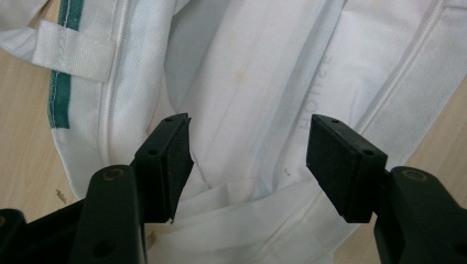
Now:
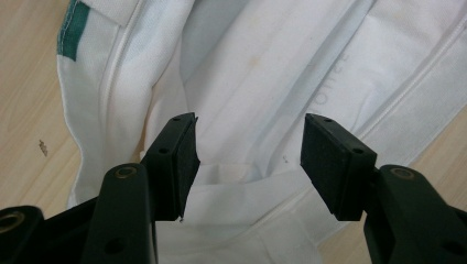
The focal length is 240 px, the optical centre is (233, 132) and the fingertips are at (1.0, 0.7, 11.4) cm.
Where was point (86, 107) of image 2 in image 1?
[89, 167]
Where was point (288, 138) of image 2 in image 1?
[286, 150]
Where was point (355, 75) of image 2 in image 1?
[341, 75]
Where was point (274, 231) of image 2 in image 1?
[289, 244]
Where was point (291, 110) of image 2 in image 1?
[284, 121]
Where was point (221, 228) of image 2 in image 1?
[239, 249]
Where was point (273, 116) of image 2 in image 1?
[269, 127]
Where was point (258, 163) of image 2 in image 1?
[262, 177]
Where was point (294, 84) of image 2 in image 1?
[283, 92]
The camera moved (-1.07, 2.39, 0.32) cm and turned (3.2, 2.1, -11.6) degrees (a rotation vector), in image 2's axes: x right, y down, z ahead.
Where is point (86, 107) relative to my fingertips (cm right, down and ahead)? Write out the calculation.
Same point in image 1: (89, 167)
Lens distortion: small
Corrected for the turn = (89, 167) rotated by (-3.2, -2.1, 11.6) degrees = (70, 150)
Shift in y = 150 - 107 = 43 px
Pixels from centre = 150 - 132 = 18 px
Depth = (focal length × move down - pixels from centre × move ahead) / shift = (240 × 2.39 - 18 × 0.32) / 43 = (573.6 - 5.76) / 43 = 567.84 / 43 = 13.2 cm
Right of the camera = (x - centre x) × depth / focal length = (86 - 233) × 13.2 / 240 = -8.1 cm
Down from the camera = (y - centre y) × depth / focal length = (107 - 132) × 13.2 / 240 = -1.4 cm
From the fingertips = (right, down, depth) - fingertips = (-8.1, -1.4, 13.2) - (1.0, 0.7, 11.4) = (-9.1, -2.1, 1.8) cm
Is that point where the fingertips would close? no
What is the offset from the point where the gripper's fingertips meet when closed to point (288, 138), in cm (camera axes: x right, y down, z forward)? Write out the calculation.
Same point in image 1: (286, 150)
Lens distortion: small
Corrected for the turn = (286, 150) rotated by (-3.2, -2.1, 11.6) degrees = (271, 173)
Shift in y = 173 - 138 = 35 px
Pixels from centre = 173 - 132 = 41 px
Depth = (focal length × move down - pixels from centre × move ahead) / shift = (240 × 2.39 - 41 × 0.32) / 35 = (573.6 - 13.12) / 35 = 560.48 / 35 = 16.0 cm
Right of the camera = (x - centre x) × depth / focal length = (288 - 233) × 16.0 / 240 = 3.7 cm
Down from the camera = (y - centre y) × depth / focal length = (138 - 132) × 16.0 / 240 = 0.4 cm
From the fingertips = (right, down, depth) - fingertips = (3.7, 0.4, 16.0) - (1.0, 0.7, 11.4) = (2.7, -0.3, 4.6) cm
Is that point where the fingertips would close? no
